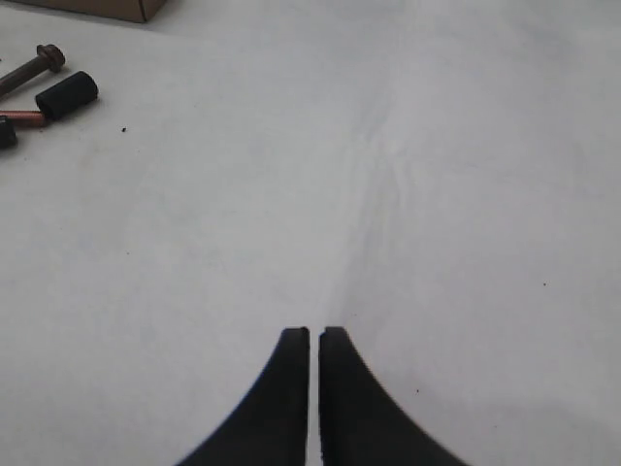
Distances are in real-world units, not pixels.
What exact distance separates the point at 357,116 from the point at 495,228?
11.8 centimetres

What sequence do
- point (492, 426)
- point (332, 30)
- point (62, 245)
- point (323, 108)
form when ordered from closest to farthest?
1. point (492, 426)
2. point (62, 245)
3. point (323, 108)
4. point (332, 30)

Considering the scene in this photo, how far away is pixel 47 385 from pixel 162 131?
164 mm

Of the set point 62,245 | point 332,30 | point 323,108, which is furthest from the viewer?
point 332,30

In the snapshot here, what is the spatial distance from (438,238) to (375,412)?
199 millimetres

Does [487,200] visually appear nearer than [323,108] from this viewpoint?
Yes

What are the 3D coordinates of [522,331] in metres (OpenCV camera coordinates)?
(0.100, 0.058, 0.231)

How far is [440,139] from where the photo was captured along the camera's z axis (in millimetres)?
315

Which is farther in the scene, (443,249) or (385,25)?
(385,25)

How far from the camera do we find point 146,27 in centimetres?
38.7

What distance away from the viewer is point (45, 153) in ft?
0.951

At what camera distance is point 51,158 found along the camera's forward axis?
28.8 cm

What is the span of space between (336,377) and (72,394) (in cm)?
16.4

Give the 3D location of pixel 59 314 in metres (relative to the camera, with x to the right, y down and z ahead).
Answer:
(-0.121, 0.048, 0.227)

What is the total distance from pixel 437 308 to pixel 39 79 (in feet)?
1.035

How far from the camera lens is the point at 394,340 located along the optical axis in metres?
0.224

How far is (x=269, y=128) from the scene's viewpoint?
315 mm

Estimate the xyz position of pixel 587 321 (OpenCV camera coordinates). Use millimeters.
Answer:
(135, 54, 237)

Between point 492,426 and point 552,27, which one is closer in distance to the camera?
point 492,426

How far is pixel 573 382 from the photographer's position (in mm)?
217

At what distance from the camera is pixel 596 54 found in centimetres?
39.1

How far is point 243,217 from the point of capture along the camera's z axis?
0.266m

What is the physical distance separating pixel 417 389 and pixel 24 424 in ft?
0.543
